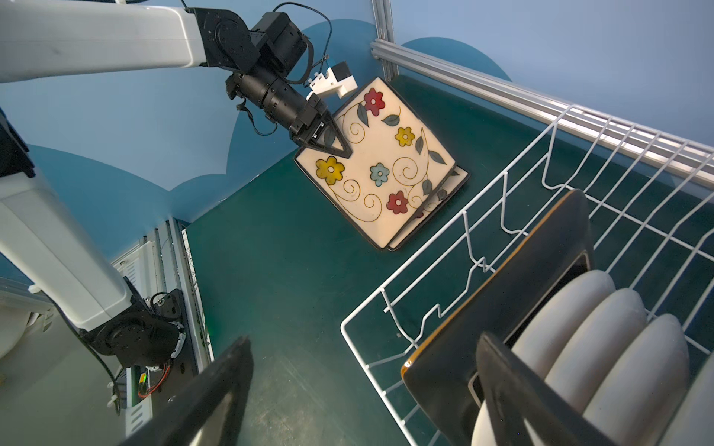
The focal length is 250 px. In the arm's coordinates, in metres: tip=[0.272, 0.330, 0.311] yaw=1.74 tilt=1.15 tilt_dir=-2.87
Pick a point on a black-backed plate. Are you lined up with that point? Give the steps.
Black-backed plate: at (502, 301)
Where the gripper would land if lowered vertically: (409, 394)
Gap right in the picture ≈ 0.085 m
Gap up in the picture ≈ 0.039 m
Picture right, in the arm's axes = (cos(yaw), sin(yaw)) = (cos(1.74), sin(1.74)) = (-0.168, 0.986)
Picture up, in the arm's axes = (-sin(yaw), cos(yaw)) = (-0.986, -0.168)
Move = gap right × picture right + gap up × picture up = 0.085 × (-0.168, 0.986) + 0.039 × (-0.986, -0.168) = (-0.053, 0.077) m
Target = tip + move = (0.272, 0.330) + (-0.053, 0.077) = (0.219, 0.407) m
Length of the move = √((-0.053)² + 0.077²) = 0.093 m
Lined up (within 0.02 m)? 0.093 ≥ 0.02, so no
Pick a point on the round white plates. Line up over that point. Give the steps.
Round white plates: at (602, 335)
Where the gripper would land if lowered vertically: (409, 394)
Gap right in the picture ≈ 0.145 m
Gap up in the picture ≈ 0.019 m
Picture right, in the arm's axes = (cos(yaw), sin(yaw)) = (cos(1.74), sin(1.74)) = (-0.168, 0.986)
Picture up, in the arm's axes = (-sin(yaw), cos(yaw)) = (-0.986, -0.168)
Move = gap right × picture right + gap up × picture up = 0.145 × (-0.168, 0.986) + 0.019 × (-0.986, -0.168) = (-0.043, 0.140) m
Target = tip + move = (0.272, 0.330) + (-0.043, 0.140) = (0.229, 0.470) m
Length of the move = √((-0.043)² + 0.140²) = 0.146 m
Lined up before the move (within 0.02 m)? 0.146 ≥ 0.02, so no
